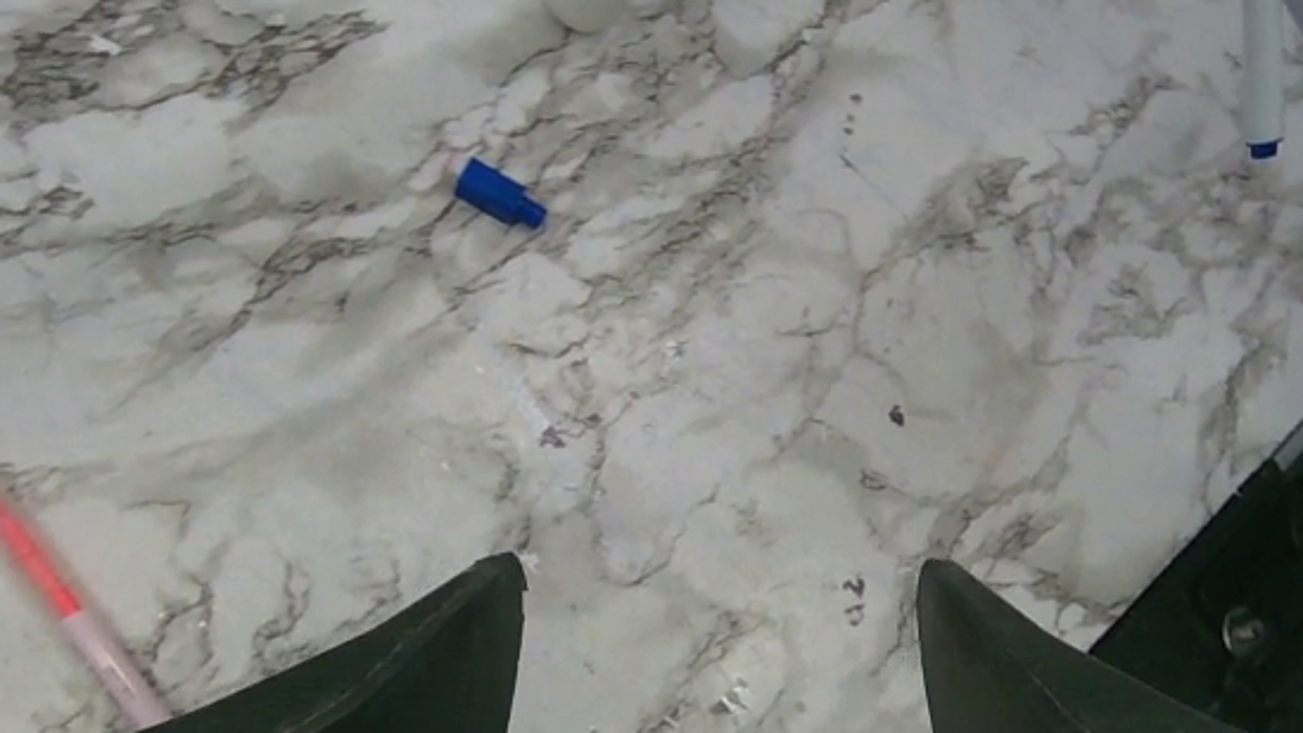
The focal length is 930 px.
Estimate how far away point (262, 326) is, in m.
0.31
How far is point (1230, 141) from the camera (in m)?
0.56
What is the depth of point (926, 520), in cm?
40.6
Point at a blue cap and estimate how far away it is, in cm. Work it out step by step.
Pixel: (482, 188)
Opposite edges: (461, 175), (542, 220)
Size in the image = sqrt((542 - 461)**2 + (220 - 175)**2) = 93 px
Real size ~ 3.3 cm
Depth = focal length * real size / size in the image = 930 * 3.3 / 93 = 33.0 cm
